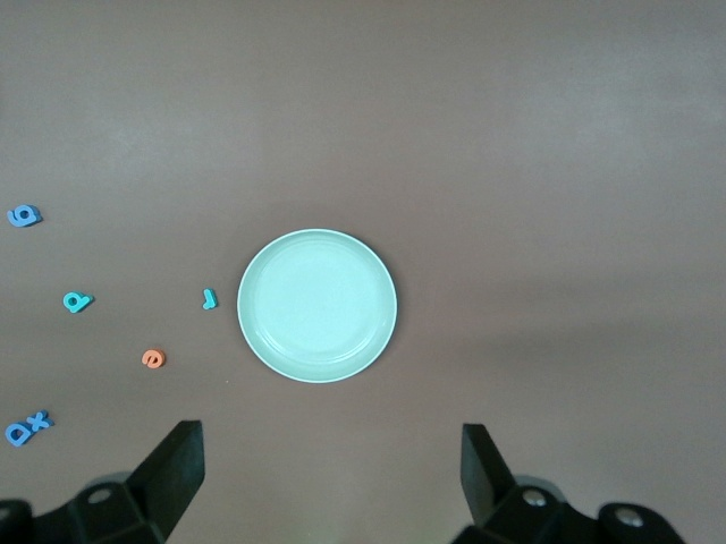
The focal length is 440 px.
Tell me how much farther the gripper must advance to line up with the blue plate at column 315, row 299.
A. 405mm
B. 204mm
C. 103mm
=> A
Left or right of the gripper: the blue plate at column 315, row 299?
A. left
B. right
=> A
